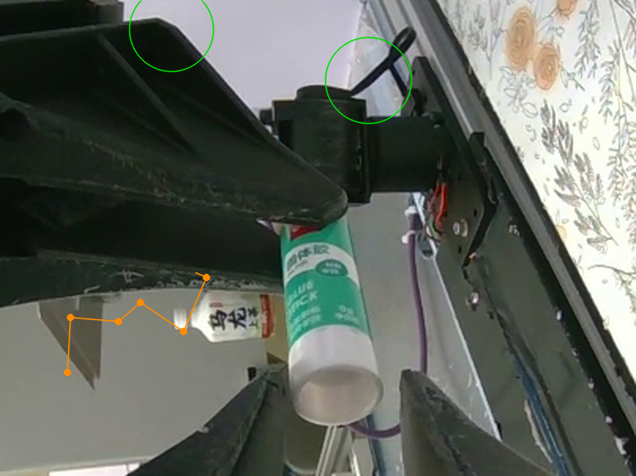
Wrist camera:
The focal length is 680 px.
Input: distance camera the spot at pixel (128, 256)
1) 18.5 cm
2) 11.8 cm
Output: 1
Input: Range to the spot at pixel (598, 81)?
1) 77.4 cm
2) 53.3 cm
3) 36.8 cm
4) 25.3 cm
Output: 3
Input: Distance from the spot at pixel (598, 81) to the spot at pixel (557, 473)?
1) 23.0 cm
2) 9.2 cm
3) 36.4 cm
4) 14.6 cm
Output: 1
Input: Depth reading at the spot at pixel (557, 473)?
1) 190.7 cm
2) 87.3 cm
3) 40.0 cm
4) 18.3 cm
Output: 3
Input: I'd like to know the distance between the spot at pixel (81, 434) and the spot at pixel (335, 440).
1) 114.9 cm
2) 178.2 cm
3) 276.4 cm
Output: 2
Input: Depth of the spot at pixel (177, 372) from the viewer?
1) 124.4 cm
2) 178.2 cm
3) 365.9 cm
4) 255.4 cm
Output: 4
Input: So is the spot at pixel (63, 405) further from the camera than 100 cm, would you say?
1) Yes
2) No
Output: 1
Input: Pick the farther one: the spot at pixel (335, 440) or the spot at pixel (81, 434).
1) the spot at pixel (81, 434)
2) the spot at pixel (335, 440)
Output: 1
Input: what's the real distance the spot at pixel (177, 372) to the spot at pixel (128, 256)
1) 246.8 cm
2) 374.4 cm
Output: 1
